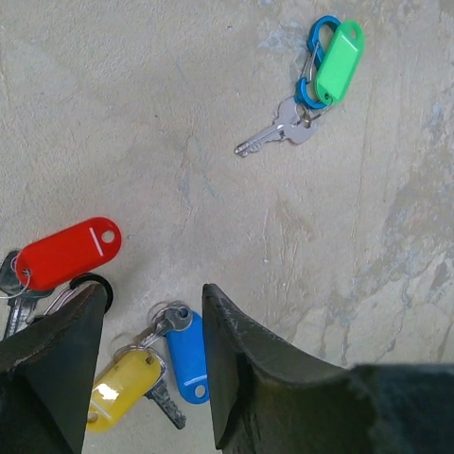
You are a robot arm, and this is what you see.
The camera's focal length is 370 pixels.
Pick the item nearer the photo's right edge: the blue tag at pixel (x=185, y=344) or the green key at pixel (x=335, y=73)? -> the green key
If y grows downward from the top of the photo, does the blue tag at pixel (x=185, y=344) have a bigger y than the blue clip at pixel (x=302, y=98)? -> yes
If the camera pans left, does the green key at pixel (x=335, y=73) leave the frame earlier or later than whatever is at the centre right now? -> earlier
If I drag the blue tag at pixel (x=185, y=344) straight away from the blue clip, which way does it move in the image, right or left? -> left
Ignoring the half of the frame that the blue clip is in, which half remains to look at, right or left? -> left
